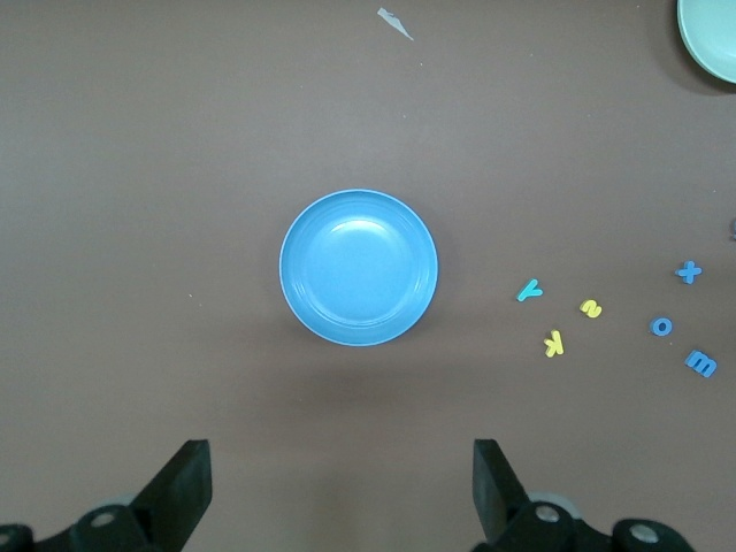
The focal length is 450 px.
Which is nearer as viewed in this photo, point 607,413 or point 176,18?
point 176,18

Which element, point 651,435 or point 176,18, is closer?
point 176,18

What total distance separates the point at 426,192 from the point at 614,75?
27.4 centimetres

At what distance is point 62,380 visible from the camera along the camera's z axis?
60.3cm

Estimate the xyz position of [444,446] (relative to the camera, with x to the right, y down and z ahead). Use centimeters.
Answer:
(10.1, 22.9, 61.5)

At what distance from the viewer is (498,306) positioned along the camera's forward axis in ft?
1.931

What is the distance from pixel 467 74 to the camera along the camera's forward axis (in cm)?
54.9

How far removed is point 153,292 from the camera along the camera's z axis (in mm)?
586

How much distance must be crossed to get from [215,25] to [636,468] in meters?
0.809

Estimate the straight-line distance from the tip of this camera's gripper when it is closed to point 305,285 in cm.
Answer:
41.8

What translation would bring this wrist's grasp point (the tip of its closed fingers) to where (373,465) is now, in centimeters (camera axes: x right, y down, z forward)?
(1.3, 19.4, 45.5)

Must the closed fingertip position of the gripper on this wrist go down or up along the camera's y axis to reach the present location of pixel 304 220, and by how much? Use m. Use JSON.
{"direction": "up", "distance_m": 0.138}

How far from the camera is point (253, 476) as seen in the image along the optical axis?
622 millimetres

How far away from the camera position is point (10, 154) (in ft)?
1.845

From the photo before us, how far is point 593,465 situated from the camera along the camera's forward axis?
61.9 centimetres

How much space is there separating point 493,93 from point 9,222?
64.2 cm

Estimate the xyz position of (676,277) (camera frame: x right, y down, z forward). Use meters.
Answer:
(0.403, -0.004, 0.584)

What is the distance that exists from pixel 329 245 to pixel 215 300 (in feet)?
0.554

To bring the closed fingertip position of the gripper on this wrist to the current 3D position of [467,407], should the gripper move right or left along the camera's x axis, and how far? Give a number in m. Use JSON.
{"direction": "right", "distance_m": 0.141}

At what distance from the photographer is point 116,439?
61.4 centimetres

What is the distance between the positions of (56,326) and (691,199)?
85.2cm

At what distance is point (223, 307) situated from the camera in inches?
23.19

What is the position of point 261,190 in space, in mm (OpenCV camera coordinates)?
(-140, -116, 569)

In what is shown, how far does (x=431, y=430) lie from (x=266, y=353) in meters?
0.249
